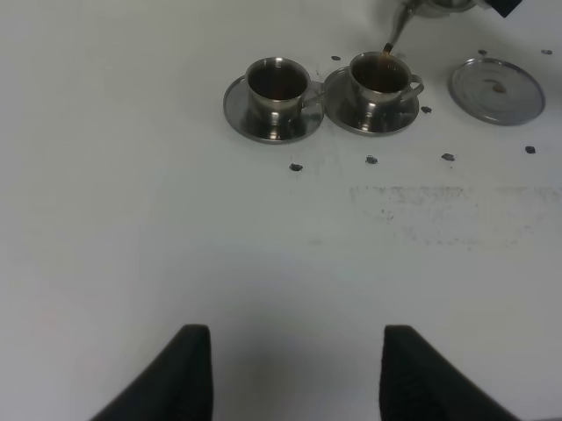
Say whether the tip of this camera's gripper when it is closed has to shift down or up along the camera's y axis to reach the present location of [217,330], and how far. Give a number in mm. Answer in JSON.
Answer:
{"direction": "down", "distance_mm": 53}

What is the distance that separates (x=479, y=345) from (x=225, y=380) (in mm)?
180

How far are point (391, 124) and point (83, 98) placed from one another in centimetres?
28.6

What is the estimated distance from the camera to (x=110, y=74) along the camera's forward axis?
0.519 meters

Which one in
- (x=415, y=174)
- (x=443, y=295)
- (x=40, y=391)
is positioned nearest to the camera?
(x=40, y=391)

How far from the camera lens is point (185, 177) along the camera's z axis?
1.486ft

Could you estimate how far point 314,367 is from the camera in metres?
0.367

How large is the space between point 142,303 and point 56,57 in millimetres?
289

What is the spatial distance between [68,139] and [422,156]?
0.314 metres

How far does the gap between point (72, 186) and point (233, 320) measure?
17.9 centimetres

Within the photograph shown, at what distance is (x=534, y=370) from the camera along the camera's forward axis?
0.373 meters

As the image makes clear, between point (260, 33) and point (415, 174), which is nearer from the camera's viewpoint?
point (415, 174)

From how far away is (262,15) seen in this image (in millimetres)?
588

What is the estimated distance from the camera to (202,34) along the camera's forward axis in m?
0.562

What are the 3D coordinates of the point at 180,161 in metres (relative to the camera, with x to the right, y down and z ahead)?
(-0.091, -0.045, 0.462)

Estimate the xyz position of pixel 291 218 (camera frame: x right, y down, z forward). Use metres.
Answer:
(0.005, 0.004, 0.436)

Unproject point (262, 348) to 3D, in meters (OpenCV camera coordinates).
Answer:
(-0.016, 0.094, 0.373)

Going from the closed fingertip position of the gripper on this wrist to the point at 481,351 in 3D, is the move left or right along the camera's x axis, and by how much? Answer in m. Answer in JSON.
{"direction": "right", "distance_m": 0.134}

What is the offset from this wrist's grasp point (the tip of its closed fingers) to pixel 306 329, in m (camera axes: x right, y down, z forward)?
(0.012, 0.053, 0.258)

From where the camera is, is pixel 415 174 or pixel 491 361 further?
pixel 415 174

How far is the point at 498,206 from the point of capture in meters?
0.454

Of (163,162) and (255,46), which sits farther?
(255,46)

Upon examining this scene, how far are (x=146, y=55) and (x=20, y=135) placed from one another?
0.477 ft

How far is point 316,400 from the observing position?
14.00 inches

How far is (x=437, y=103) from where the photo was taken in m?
0.522

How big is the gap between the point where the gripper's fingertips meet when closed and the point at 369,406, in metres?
0.256

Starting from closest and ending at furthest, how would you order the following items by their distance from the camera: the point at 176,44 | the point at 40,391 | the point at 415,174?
1. the point at 40,391
2. the point at 415,174
3. the point at 176,44
